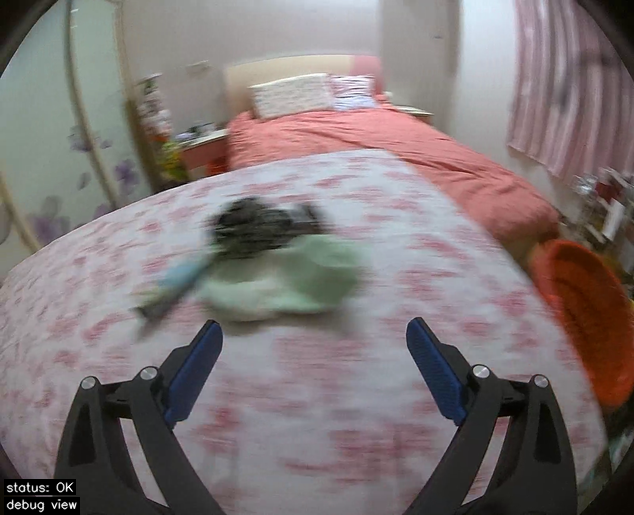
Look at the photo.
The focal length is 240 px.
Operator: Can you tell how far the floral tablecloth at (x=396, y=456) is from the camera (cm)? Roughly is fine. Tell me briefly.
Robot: Estimated at 10 centimetres.
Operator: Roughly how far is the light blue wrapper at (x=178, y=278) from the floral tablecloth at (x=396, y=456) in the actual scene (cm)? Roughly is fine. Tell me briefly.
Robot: approx 21 centimetres
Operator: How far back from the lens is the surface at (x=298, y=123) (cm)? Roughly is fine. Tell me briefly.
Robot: About 151 centimetres from the camera.
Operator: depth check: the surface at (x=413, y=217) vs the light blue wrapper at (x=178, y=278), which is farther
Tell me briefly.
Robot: the surface at (x=413, y=217)
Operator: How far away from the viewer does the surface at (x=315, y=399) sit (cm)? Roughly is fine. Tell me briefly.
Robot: It's 13 centimetres away.
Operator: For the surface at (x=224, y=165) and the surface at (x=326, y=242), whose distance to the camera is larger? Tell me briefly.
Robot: The surface at (x=224, y=165) is more distant.
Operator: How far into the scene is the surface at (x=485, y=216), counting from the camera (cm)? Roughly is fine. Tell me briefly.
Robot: Its depth is about 64 centimetres.
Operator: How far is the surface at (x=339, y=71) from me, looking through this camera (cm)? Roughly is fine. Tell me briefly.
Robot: Looks like 171 centimetres.
